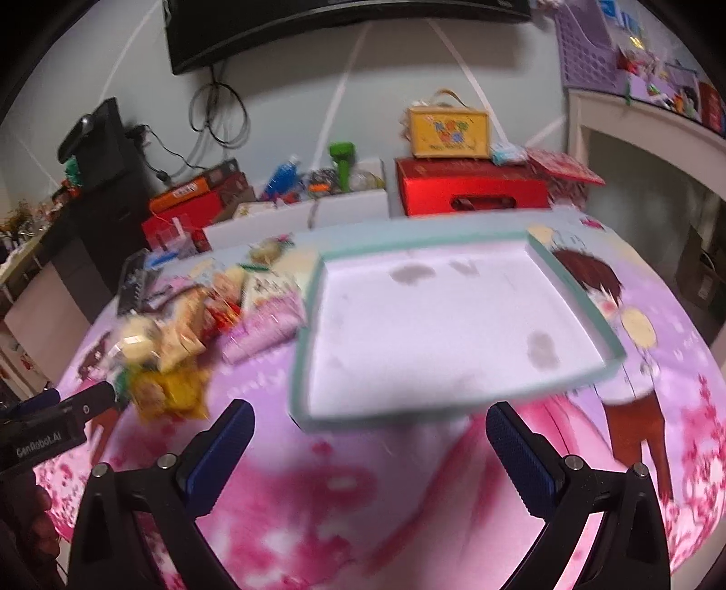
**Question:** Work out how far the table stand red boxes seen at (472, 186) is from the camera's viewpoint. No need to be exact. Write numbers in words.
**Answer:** four hundred ninety-nine millimetres

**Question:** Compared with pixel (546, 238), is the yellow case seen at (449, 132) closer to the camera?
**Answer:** no

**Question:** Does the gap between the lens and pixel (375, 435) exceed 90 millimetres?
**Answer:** yes

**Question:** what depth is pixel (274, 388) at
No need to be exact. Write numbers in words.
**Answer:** two hundred forty-seven millimetres

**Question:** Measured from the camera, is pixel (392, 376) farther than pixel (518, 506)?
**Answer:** yes

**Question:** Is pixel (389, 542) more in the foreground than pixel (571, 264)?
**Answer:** yes

